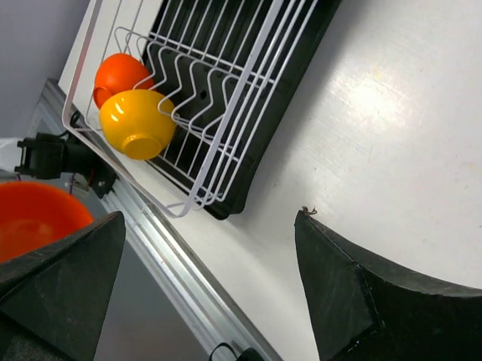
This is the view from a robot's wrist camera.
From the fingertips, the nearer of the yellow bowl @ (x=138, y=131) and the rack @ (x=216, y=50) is the yellow bowl.
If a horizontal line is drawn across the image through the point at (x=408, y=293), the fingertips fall above it.
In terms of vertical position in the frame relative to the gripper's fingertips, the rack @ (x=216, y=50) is further up.
